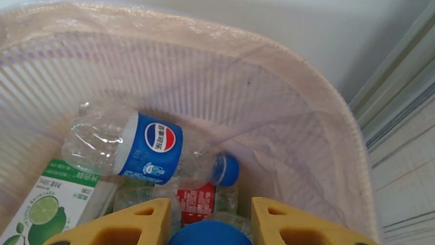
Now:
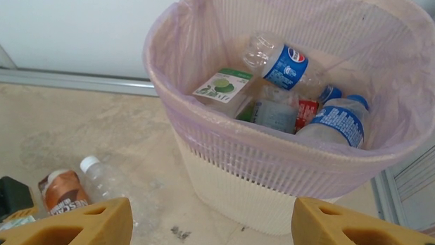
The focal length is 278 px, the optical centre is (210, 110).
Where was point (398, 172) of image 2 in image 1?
hidden
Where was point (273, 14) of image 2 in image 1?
[113, 77]
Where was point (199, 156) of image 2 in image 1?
out of view
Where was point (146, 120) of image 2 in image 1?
hidden
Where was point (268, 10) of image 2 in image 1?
[103, 73]
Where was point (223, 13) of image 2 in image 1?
[18, 92]
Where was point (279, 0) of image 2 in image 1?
[112, 58]
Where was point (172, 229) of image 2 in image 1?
out of view
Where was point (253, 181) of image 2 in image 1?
out of view
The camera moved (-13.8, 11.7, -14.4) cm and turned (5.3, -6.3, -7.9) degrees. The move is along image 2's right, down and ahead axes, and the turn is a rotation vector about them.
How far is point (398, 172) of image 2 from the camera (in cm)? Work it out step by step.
Match in image 1: hidden, so can't triangulate
Depth by eye ≈ 51.8 cm
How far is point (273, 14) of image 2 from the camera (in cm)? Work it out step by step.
Match in image 1: (113, 77)
Lens distortion: small
With the camera's turn undone = (113, 77) rotated by (-5.3, 6.3, 7.9) degrees = (150, 93)
Disparity in x = 150 - 273 = -123 px
Pixels from centre = 150 - 210 = -60 px
Depth = (focal length × move right - pixels from centre × move ahead) / disparity = (278 × (-13.8) - (-60) × (-14.4)) / (-123) = (-3836.4 - 864) / (-123) = -4700.4 / (-123) = 38.2 cm
